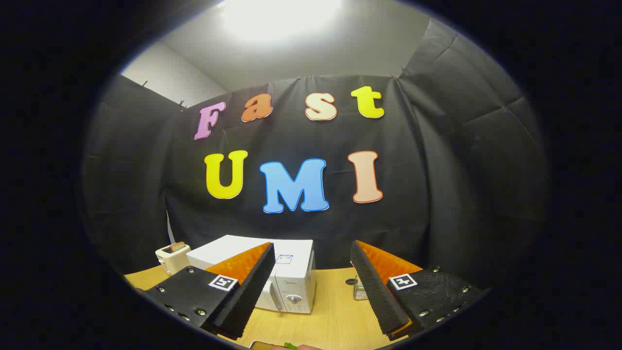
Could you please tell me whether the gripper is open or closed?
The gripper is open, with a wide gap between its two fingers.

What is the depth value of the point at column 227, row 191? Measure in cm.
Roughly 82.5 centimeters from the viewpoint.

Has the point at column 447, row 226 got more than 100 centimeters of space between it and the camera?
no

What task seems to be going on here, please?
The exact task isn't clear, but the gripper seems to be approaching the items on the table without holding anything yet.

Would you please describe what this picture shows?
A fisheye view shows a two-fingered gripper with orange and black fingers in front of a wooden table holding a white microwave and a few smaller items, with colourful letters spelling "Fast UMI" on a black cloth behind.

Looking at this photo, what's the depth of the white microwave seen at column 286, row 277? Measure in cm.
It's about 32.2 centimeters away.

